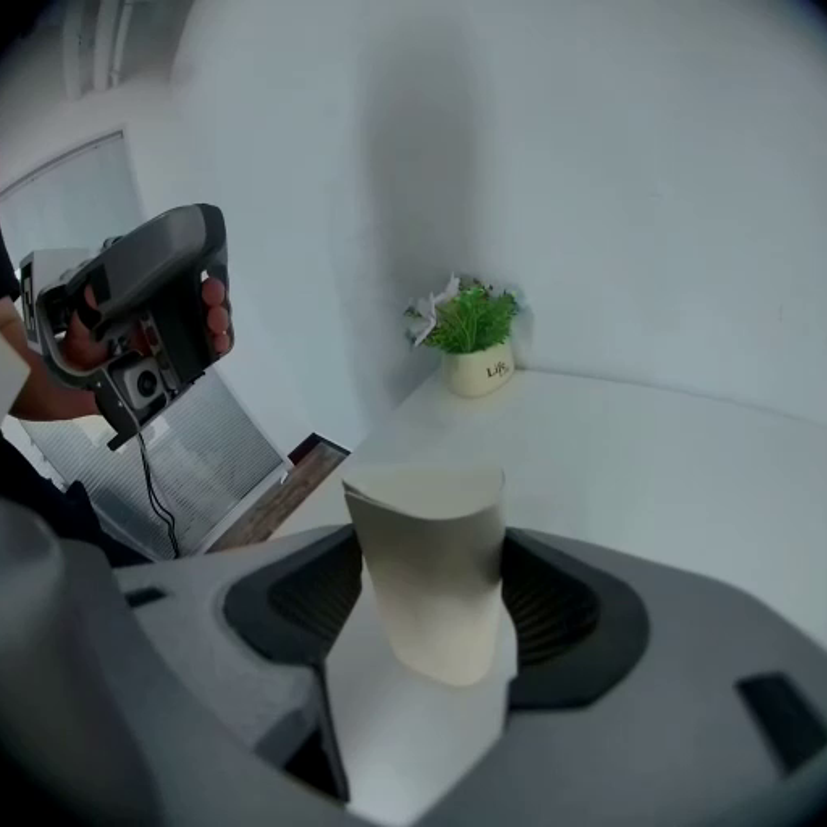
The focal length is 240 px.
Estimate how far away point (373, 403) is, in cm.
81.3
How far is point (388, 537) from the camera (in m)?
0.076
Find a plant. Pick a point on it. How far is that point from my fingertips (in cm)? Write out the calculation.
Where the fingertips would meet: pixel (432, 526), depth ≈ 10.7 cm
Plant: pixel (470, 317), depth ≈ 32.0 cm
Forward = object depth - fingertip depth = 32.0 - 10.7 = 21.3 cm
Right of the fingertips ≈ 3.9 cm
Down from the fingertips ≈ -18.2 cm
Total distance = √(forward² + right² + down²) = √(21.3² + 3.9² + (-18.2)²) = 28.3 cm
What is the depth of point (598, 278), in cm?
28.4
